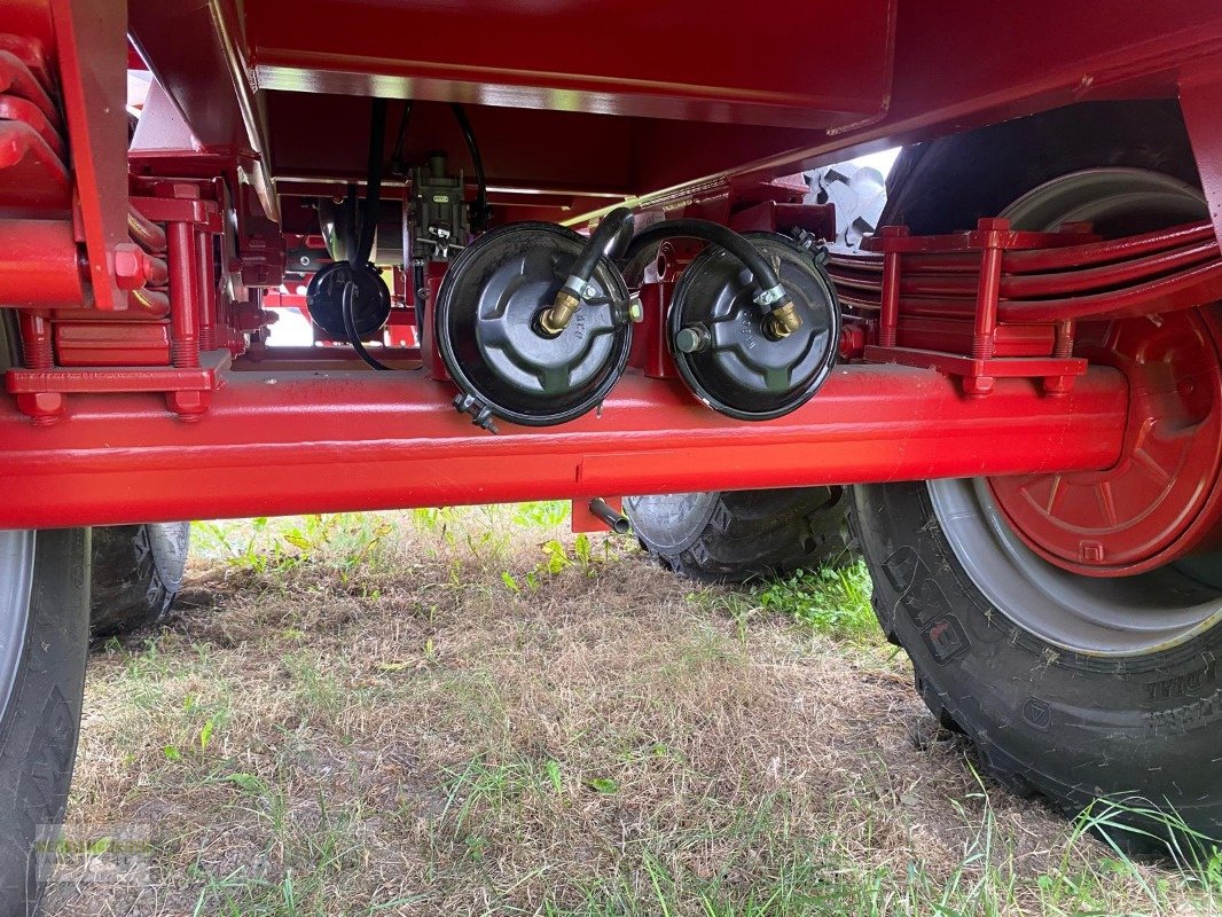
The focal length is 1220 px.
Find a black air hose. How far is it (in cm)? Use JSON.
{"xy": [718, 240], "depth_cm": 131.9}
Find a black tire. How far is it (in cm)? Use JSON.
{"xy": [743, 531], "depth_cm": 237.5}
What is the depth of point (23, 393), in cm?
123.5
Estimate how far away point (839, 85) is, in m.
1.463
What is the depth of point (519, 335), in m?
1.299
